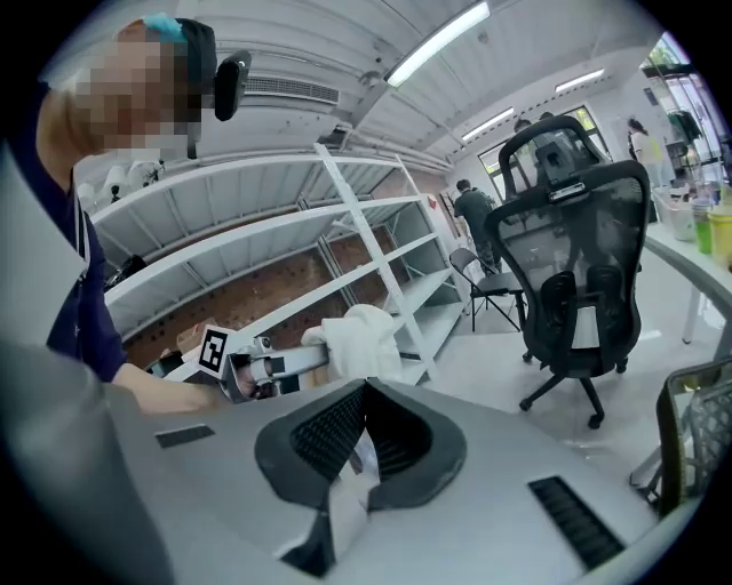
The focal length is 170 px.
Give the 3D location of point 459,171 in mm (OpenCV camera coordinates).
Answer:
(2530, -3325, 3900)

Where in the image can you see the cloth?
(360,337)

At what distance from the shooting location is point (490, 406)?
76.0 cm

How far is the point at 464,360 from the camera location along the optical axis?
4.020 feet

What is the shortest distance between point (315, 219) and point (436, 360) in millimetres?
1476

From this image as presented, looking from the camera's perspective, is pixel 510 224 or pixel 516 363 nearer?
pixel 510 224

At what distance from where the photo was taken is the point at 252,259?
1.059m

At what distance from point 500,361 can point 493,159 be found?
16.503ft

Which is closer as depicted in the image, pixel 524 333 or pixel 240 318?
pixel 524 333

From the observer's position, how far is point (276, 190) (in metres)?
1.096

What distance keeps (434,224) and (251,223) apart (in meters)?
1.749

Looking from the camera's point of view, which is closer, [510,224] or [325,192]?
[510,224]

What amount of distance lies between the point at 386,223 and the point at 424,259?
671 mm

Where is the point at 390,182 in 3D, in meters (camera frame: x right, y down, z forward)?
(0.372, -1.801, 2.550)

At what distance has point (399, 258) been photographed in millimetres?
2178

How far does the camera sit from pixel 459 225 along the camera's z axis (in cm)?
352.2

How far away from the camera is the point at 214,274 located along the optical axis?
87.4 centimetres

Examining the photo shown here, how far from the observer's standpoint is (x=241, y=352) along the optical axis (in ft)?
0.626
